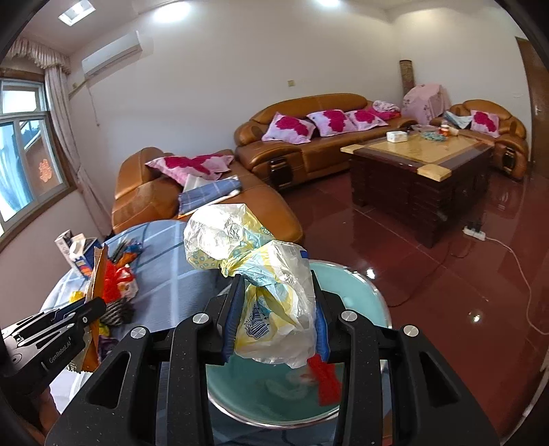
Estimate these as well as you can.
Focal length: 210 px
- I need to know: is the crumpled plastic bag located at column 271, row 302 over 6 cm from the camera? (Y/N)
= Y
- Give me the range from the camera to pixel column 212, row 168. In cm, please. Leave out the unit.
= 171.5
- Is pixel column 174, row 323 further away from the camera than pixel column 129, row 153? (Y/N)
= N
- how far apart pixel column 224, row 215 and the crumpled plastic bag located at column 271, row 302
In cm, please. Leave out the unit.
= 6.4
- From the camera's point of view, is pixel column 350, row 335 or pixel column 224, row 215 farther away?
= pixel column 224, row 215
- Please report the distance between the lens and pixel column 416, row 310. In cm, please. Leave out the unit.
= 70.0
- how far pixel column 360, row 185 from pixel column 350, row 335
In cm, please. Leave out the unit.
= 146.4
